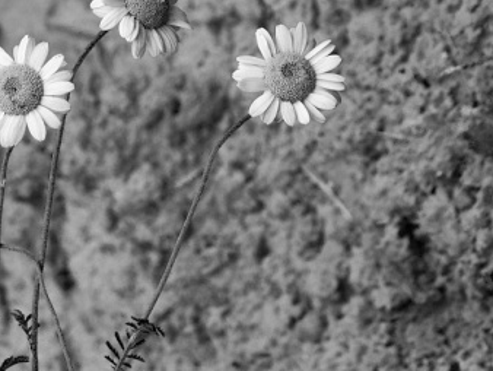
How much distance separates the camera from the daisy flower @ 18,92? -> 35.4 cm
What is the distance between the daisy flower @ 18,92 and the thin stem @ 191,212, measured point to point? -> 5.6 cm
